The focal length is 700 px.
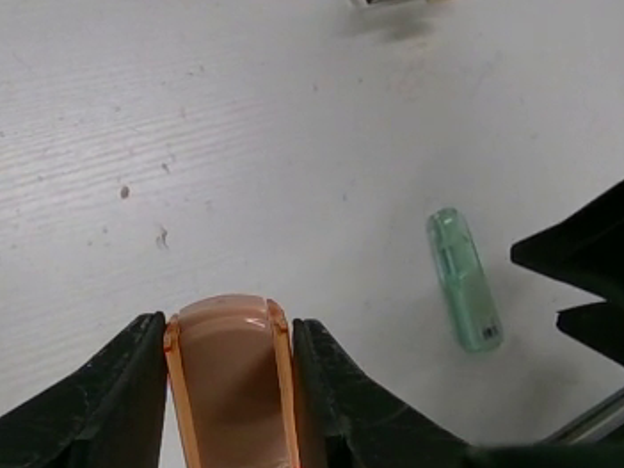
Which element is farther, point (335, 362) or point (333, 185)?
point (333, 185)

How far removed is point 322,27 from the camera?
0.402 metres

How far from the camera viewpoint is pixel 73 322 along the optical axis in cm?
29.2

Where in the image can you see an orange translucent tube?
(235, 461)

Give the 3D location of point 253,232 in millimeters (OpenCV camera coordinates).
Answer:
(-30, -1, 350)

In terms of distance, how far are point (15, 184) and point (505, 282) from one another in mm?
293

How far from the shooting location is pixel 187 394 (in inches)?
3.82

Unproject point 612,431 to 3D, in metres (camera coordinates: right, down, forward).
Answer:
(0.193, 0.128, 0.459)

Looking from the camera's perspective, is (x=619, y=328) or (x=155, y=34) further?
(x=619, y=328)

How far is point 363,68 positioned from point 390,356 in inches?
6.54

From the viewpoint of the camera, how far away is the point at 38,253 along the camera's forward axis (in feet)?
0.951

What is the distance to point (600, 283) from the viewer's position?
0.325 m

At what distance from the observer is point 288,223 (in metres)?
0.362

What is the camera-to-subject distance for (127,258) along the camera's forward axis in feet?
1.021

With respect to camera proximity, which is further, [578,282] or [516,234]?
[516,234]

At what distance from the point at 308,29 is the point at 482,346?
205 mm

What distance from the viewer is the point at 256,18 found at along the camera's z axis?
1.240 feet

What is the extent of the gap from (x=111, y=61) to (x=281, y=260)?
0.128 metres
